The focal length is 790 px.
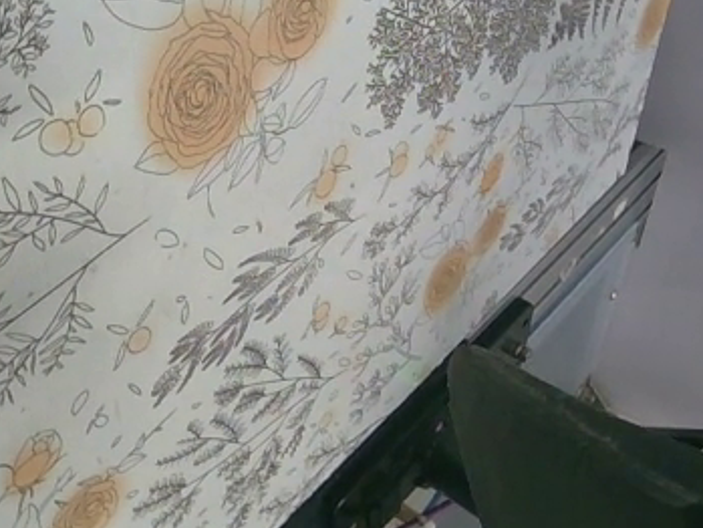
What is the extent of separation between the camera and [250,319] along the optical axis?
11.03 inches

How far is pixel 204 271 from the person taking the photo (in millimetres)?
247

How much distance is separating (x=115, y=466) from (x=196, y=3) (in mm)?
148

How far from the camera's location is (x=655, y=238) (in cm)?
67.7

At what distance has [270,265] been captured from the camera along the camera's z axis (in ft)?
0.904

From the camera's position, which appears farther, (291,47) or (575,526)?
(291,47)

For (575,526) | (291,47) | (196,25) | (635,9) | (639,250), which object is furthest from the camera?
(639,250)

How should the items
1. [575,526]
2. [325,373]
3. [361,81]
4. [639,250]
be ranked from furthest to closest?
[639,250]
[325,373]
[361,81]
[575,526]

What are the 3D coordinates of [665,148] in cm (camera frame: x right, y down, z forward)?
(22.9, -8.6, 62.5)

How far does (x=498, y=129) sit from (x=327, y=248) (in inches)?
4.94

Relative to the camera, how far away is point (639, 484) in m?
0.088

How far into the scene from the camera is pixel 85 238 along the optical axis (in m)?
0.200

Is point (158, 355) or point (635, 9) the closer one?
point (158, 355)

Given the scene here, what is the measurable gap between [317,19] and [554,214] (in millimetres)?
297

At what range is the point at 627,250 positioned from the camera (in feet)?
2.222

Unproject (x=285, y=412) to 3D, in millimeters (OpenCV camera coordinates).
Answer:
(-28, 62, 330)

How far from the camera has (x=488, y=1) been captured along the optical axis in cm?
32.4

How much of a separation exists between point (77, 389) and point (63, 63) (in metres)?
0.097

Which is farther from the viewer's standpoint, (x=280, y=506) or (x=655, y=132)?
(x=655, y=132)

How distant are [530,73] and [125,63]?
0.246 metres

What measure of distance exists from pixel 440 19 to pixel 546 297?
29.8cm

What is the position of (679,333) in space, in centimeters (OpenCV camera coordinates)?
(27.2, 5.8, 71.2)

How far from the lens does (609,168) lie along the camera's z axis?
21.82 inches
